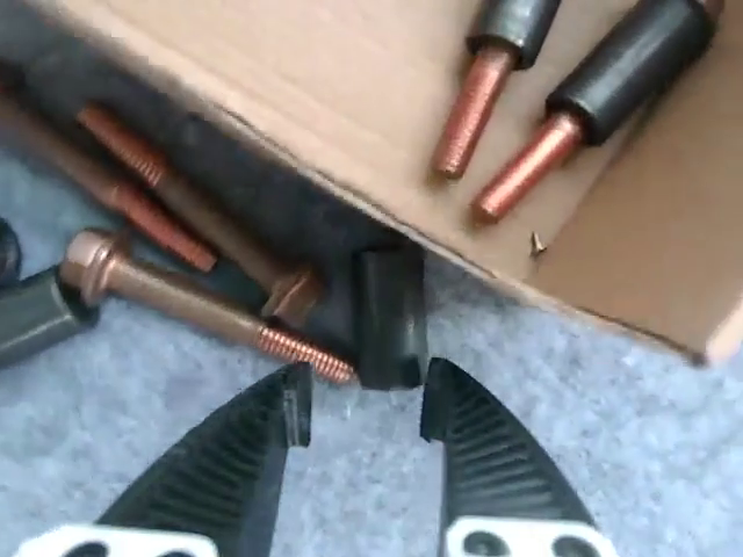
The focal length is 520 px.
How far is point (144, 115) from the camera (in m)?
0.136
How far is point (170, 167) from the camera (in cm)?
13.1
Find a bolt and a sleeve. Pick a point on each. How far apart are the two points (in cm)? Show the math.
Bolt: at (186, 296), depth ≈ 13.0 cm
Sleeve: at (390, 319), depth ≈ 12.6 cm
Difference across the image ≈ 5.1 cm
Depth difference = 13.0 − 12.6 = 0.4 cm
Distance = √(difference across the image² + depth difference²) = √(5.1² + 0.4²) = 5.1 cm
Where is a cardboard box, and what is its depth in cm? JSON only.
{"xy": [257, 80], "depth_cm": 13.3}
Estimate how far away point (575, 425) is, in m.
0.144
